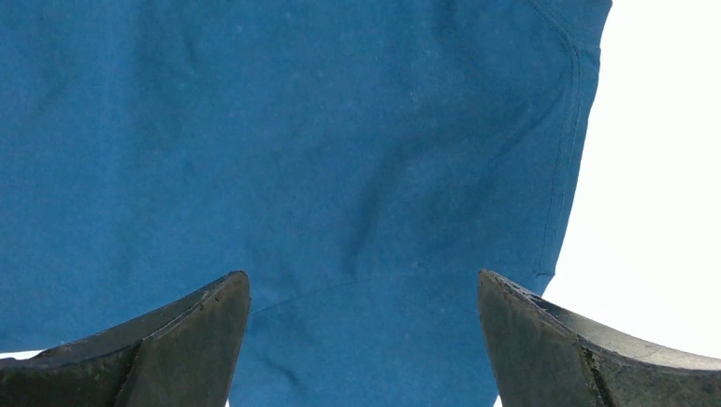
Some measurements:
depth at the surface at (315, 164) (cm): 24.3
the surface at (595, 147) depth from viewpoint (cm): 21.4
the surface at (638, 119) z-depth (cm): 20.8
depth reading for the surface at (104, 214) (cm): 27.5
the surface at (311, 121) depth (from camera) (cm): 23.9
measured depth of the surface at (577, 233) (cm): 22.3
